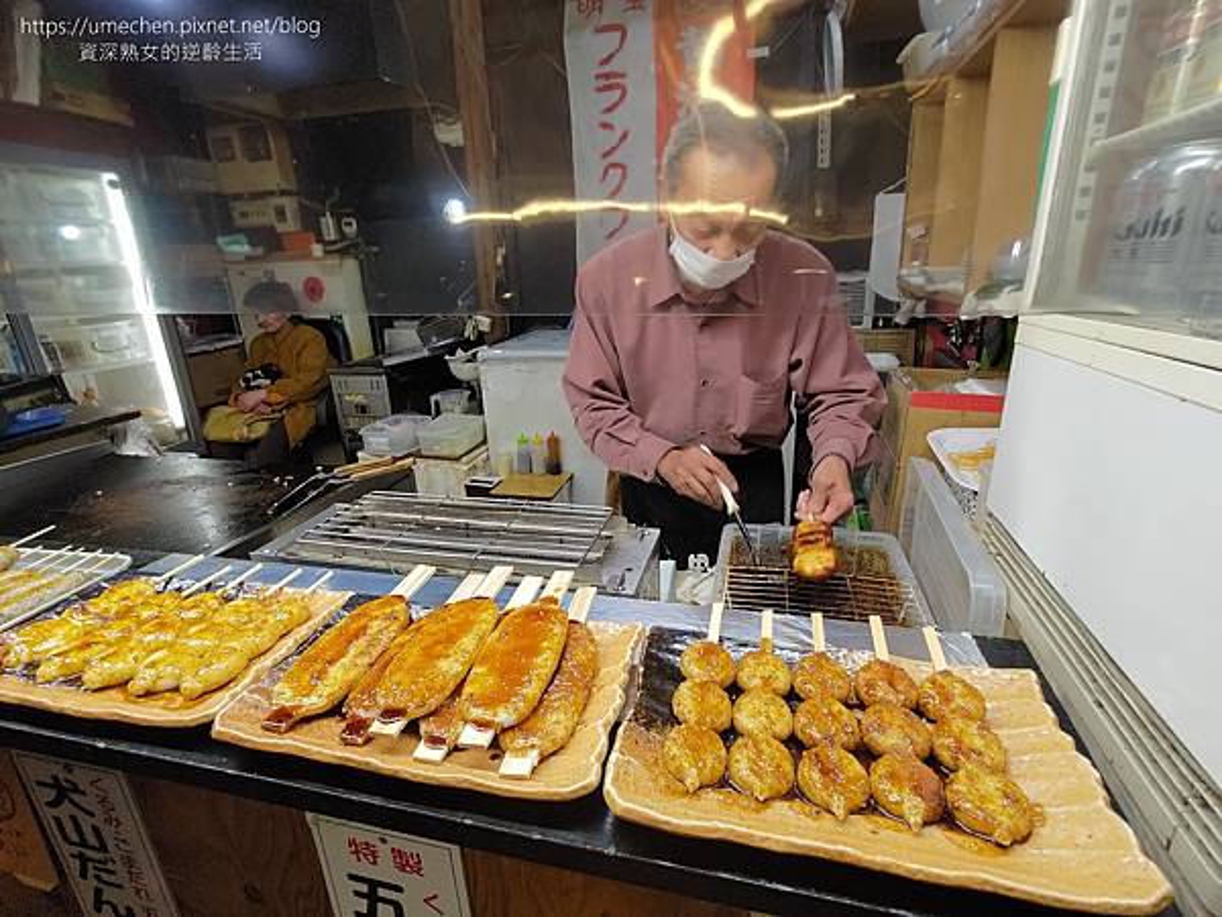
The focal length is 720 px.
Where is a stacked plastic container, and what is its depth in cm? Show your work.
Position in the image: (950, 557)
Edge pixels: (909, 459), (984, 634)
Size in pixels = sqrt((984 - 909)**2 + (634 - 459)**2) = 190 px
Real size ~ 21.9 cm
Distance from the camera = focal length * real size / size in pixels = 720 * 21.9 / 190 = 83.0 cm
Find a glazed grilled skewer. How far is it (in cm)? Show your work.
Position in the image: (974, 761)
Edge pixels: (925, 628), (1007, 846)
Size in pixels = sqrt((1007 - 925)**2 + (846 - 628)**2) = 233 px
Real size ~ 16.1 cm
Distance from the camera = focal length * real size / size in pixels = 720 * 16.1 / 233 = 49.8 cm
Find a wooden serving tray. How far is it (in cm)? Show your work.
Position in the image: (457, 765)
Edge pixels: (212, 736), (612, 724)
Size in pixels = sqrt((612 - 212)**2 + (736 - 724)**2) = 400 px
Real size ~ 30.0 cm
Distance from the camera = focal length * real size / size in pixels = 720 * 30.0 / 400 = 54.0 cm
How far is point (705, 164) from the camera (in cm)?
53.4
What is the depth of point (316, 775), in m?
0.546
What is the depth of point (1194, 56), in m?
0.600
